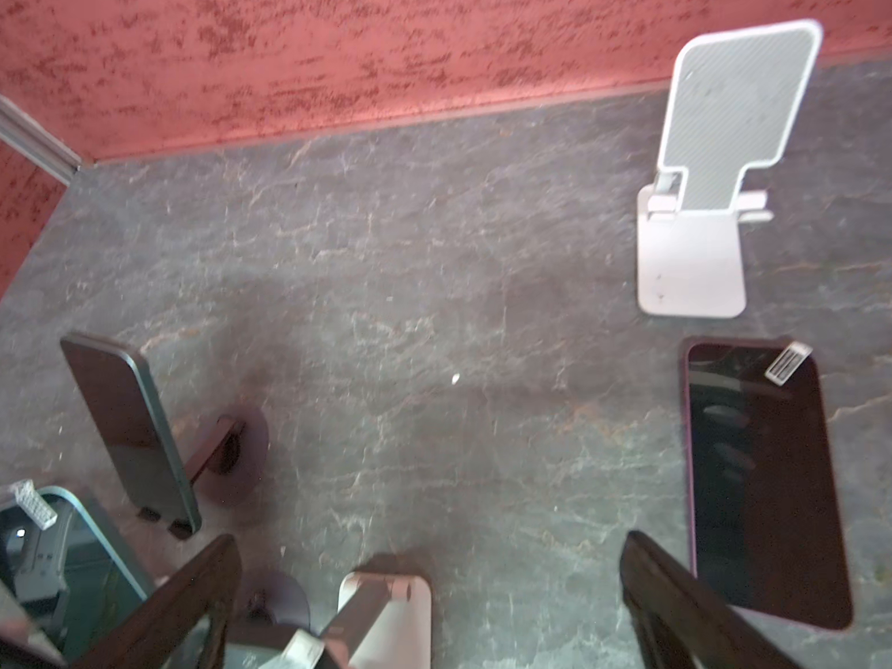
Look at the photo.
> For this image, determine the depth of the white phone stand seen at x=392, y=623.
26.0 centimetres
> The white phone stand seen at x=392, y=623 is the target. How far do I shift sideways and vertically to align?
Left by 1.9 centimetres, down by 19.0 centimetres
> Tell me if the empty white stand seen at x=716, y=180 is further right than the fingers. Answer yes or no.
Yes
> Give the up/down error between the gripper's forward axis and the empty white stand seen at x=716, y=180, measured in the wrist camera view.
Up by 5.8 centimetres
> If the gripper moves 33 centimetres in the direction it points, is it still short of the empty white stand seen at x=716, y=180, or not? Answer yes or no.
No
